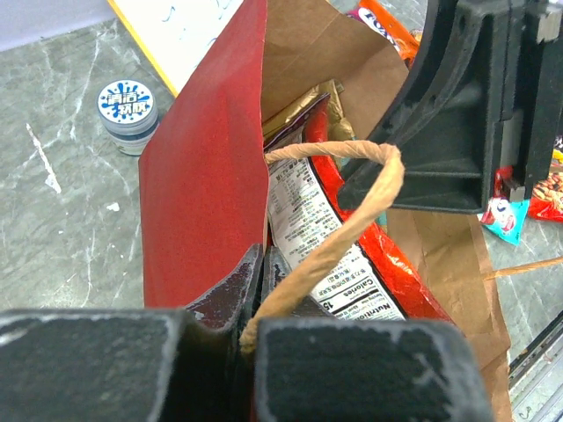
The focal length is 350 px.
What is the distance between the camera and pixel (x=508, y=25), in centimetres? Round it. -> around 13 cm
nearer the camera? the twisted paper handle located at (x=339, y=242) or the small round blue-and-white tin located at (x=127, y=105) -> the twisted paper handle
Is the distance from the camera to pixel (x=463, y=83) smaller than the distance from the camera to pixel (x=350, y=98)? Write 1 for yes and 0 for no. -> 1
